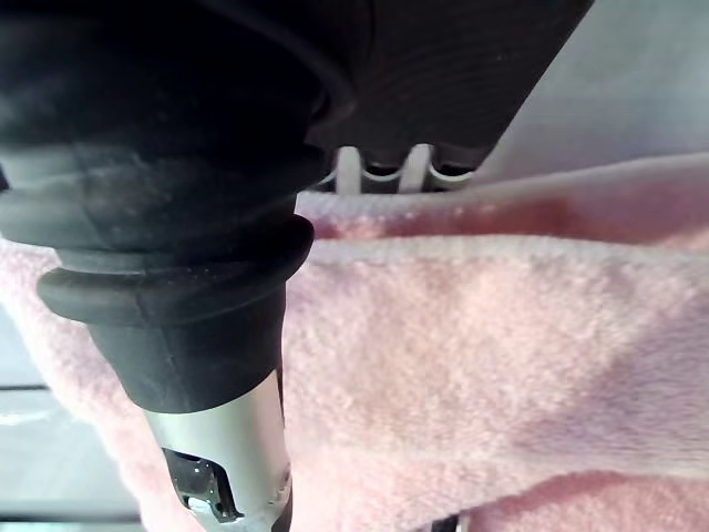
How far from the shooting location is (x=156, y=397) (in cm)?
6.4

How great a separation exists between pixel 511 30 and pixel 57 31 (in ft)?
0.213

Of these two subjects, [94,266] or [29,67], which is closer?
[29,67]

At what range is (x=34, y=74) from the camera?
0.035m

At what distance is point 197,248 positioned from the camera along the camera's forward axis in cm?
5.6

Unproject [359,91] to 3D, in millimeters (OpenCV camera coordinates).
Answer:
(3, -36, 65)

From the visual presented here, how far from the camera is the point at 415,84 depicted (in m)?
0.065

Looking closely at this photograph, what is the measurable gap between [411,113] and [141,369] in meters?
0.072

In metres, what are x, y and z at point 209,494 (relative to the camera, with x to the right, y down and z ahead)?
(-0.032, 0.051, 0.079)

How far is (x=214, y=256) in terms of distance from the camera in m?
0.058

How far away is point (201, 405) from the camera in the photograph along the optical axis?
0.064m

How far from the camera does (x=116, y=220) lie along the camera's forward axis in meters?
0.051

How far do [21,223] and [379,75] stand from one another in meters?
0.065

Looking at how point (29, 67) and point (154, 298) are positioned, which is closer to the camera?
point (29, 67)

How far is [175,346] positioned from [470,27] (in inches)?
2.94

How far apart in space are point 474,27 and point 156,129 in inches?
2.09

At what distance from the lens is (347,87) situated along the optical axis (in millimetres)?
62

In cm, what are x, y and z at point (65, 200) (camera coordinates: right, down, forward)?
(-4.0, -1.1, 4.8)

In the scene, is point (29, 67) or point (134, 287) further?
point (134, 287)

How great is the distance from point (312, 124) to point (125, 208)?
0.035 metres

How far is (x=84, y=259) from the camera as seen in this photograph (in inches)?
2.20
